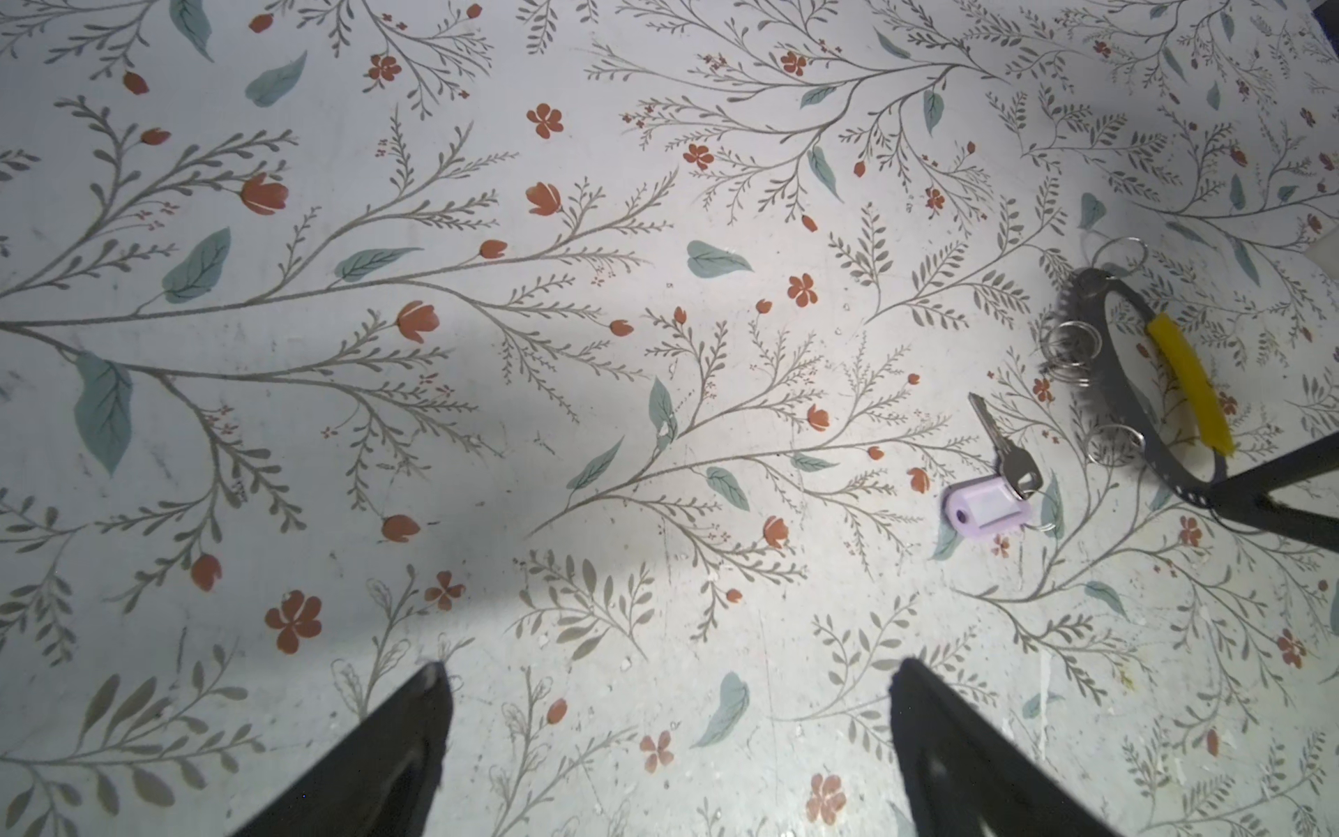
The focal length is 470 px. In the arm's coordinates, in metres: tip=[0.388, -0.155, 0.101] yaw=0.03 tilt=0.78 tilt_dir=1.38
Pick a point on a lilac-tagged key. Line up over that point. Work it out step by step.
Lilac-tagged key: at (983, 507)
Where the gripper would land: (616, 636)
Gap right in the image ≈ 0.171 m
Gap up in the image ≈ 0.047 m
Image right, in the arm's axes = (cos(yaw), sin(yaw)) = (cos(0.03), sin(0.03)) = (1.000, 0.030)
Image up, in the arm's axes = (-sin(yaw), cos(yaw)) = (-0.030, 1.000)
Move = gap right × image right + gap up × image up = 0.171 × (1.000, 0.030) + 0.047 × (-0.030, 1.000) = (0.170, 0.052) m
Goal = tip + move = (0.388, -0.155) + (0.170, 0.052) = (0.558, -0.103) m
Distance to move = √(0.170² + 0.052²) = 0.178 m
Lined up before moving (within 0.02 m)? 0.178 ≥ 0.02, so no
